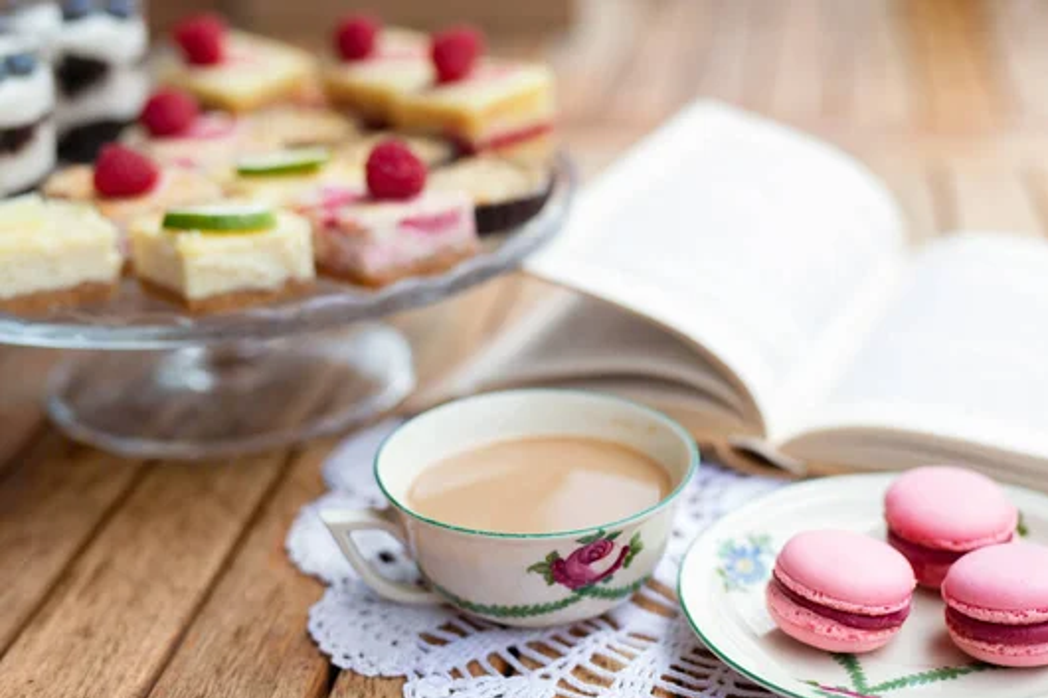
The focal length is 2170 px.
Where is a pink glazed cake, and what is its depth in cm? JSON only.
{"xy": [390, 222], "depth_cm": 84.4}
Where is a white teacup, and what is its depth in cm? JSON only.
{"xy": [523, 556], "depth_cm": 69.7}
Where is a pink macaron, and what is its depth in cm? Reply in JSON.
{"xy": [1017, 606], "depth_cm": 66.1}
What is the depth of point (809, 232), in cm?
94.3
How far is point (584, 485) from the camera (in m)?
0.74
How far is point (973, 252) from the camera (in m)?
0.96
